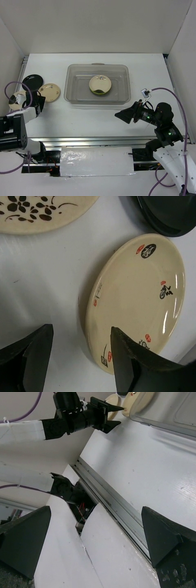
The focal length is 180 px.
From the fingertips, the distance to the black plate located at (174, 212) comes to 16.2 centimetres.
